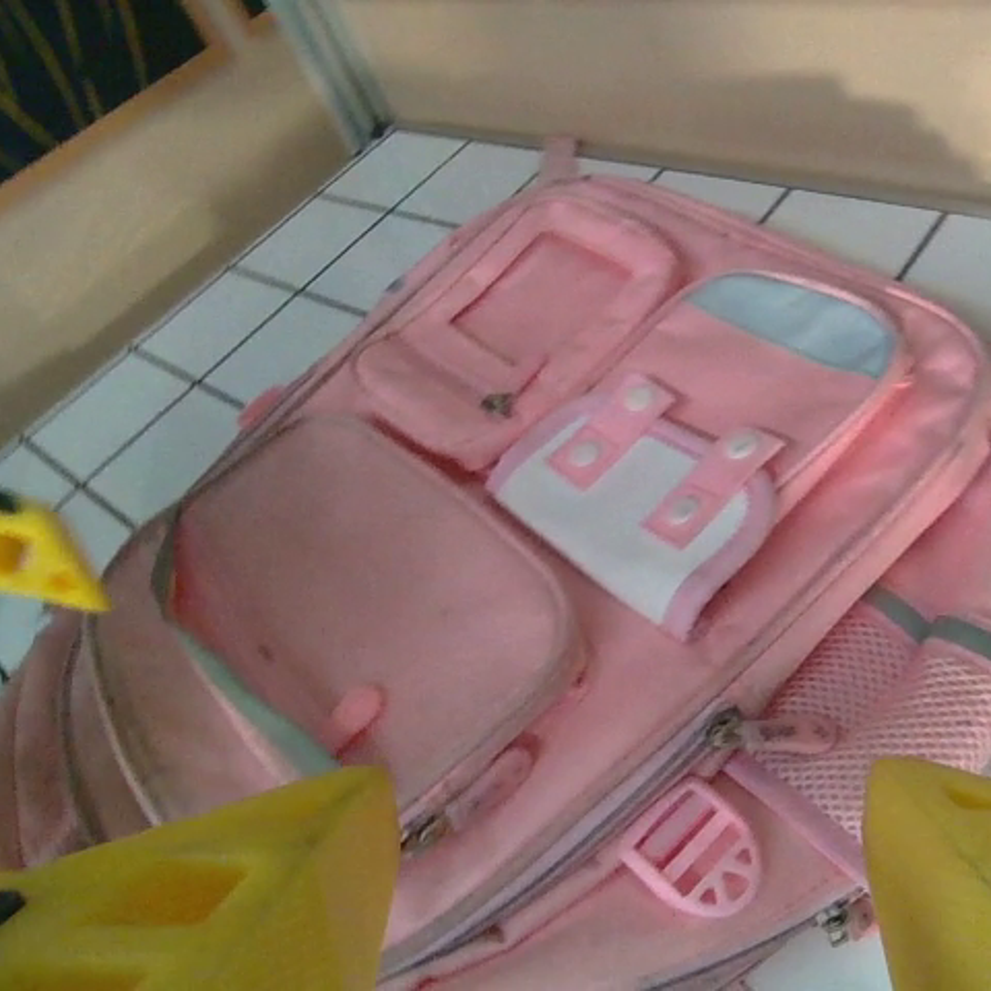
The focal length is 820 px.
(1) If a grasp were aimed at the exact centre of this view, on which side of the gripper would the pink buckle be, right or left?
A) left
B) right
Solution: B
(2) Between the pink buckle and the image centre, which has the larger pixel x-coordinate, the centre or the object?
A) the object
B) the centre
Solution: A
